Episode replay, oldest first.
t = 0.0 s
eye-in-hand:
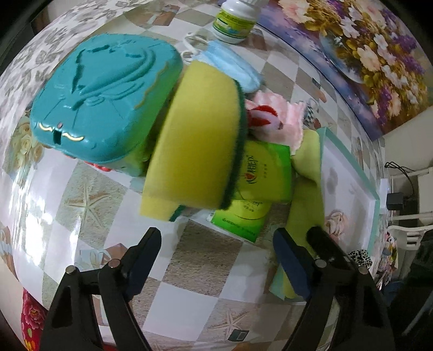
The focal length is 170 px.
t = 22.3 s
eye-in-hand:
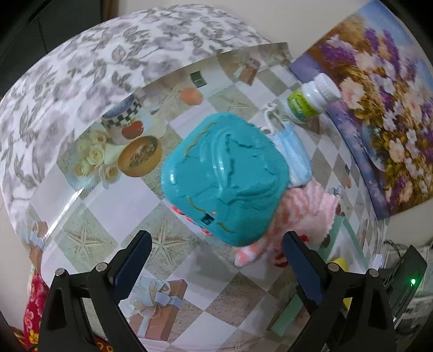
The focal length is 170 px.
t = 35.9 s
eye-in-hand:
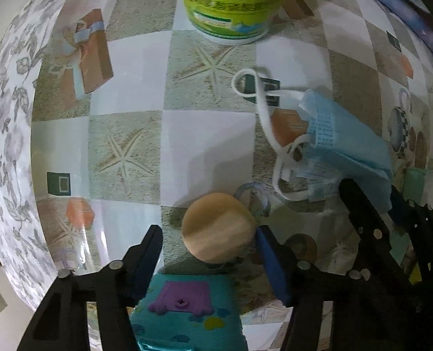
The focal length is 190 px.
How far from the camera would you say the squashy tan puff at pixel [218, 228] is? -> 3.8 inches
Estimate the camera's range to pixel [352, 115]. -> 3.7 inches
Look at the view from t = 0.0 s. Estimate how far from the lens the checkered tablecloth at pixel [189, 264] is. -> 5.6 inches
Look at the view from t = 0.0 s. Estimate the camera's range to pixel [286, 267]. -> 3.4 inches
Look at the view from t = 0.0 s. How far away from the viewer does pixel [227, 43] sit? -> 7.5 inches
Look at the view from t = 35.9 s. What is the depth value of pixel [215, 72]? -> 3.7 inches
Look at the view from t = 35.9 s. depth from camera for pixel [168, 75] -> 3.7 inches
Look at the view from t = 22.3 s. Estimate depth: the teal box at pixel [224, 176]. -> 3.9 inches
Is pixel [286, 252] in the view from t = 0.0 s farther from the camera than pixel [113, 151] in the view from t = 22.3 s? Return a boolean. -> false
